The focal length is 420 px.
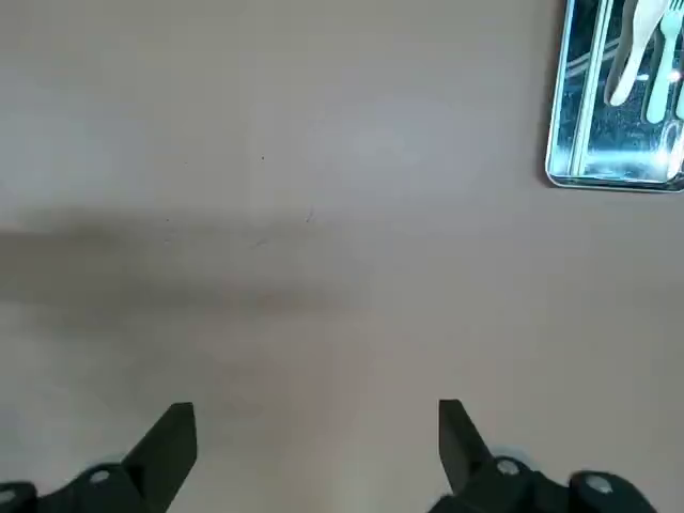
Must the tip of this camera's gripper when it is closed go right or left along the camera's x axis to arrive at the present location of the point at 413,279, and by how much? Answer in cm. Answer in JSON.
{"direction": "right", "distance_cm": 10.6}

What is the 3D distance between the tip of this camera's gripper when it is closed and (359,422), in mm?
503

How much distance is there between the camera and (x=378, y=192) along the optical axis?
558mm

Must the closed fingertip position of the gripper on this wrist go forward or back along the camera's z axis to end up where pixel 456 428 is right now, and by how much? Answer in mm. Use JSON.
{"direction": "back", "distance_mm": 38}

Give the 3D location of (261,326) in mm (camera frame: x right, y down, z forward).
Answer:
(-117, 97, 590)

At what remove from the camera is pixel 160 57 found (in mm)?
523

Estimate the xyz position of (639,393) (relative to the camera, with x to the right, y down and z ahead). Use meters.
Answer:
(0.444, 0.203, 0.616)

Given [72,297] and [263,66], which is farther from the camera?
[72,297]

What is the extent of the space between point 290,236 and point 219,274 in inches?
4.42

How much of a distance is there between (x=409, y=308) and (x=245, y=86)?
1.218ft

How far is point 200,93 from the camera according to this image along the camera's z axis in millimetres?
532

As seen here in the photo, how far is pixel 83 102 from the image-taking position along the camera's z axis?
1.746 feet

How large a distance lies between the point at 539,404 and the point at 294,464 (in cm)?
38.1

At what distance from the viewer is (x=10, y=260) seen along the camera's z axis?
56.8 centimetres

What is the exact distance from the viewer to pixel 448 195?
0.560 metres

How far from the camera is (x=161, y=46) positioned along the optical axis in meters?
0.521

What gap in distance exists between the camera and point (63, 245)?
1.857 ft

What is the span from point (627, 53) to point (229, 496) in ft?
2.757

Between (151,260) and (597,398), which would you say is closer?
(151,260)

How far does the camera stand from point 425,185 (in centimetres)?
55.7

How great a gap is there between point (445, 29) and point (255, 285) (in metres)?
0.418

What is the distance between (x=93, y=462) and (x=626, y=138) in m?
0.892

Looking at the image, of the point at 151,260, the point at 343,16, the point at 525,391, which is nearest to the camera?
the point at 343,16

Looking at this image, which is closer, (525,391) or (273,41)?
(273,41)

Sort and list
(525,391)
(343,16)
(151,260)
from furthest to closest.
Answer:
1. (525,391)
2. (151,260)
3. (343,16)

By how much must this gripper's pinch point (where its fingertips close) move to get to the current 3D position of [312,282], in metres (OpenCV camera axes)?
(-0.034, -0.021, 0.424)

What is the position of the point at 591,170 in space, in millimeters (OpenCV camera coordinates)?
(332, -118, 550)
